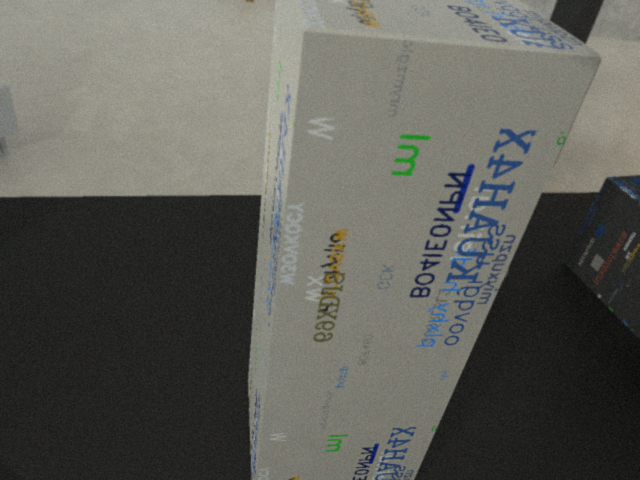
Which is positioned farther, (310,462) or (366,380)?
(310,462)

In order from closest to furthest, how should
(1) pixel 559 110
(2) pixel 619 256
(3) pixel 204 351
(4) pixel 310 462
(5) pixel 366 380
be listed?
(1) pixel 559 110 → (5) pixel 366 380 → (4) pixel 310 462 → (3) pixel 204 351 → (2) pixel 619 256

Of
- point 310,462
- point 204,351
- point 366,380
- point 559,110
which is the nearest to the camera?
point 559,110

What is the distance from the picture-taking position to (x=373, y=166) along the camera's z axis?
12.7cm

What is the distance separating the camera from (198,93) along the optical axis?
2071 mm

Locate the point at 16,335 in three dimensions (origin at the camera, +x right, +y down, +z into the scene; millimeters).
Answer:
(-159, 50, 283)

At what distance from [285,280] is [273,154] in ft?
0.135

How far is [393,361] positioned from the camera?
174 mm

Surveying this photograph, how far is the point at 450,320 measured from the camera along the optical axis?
6.49 inches

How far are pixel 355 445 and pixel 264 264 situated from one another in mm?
77

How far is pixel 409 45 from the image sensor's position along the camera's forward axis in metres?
0.110

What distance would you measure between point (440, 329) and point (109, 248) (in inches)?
9.81

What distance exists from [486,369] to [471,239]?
0.604ft

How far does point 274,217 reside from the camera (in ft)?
0.515

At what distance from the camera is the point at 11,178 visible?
1.483 m

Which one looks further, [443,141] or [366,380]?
[366,380]

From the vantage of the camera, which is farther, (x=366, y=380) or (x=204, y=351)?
(x=204, y=351)

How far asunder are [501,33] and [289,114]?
0.165 ft

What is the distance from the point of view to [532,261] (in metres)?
0.393

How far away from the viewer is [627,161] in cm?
207.5

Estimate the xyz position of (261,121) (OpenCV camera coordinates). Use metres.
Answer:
(-0.211, -0.427, 1.951)

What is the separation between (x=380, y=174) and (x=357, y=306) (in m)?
0.044

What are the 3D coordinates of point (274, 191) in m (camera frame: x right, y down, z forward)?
(-0.013, -0.014, 0.158)
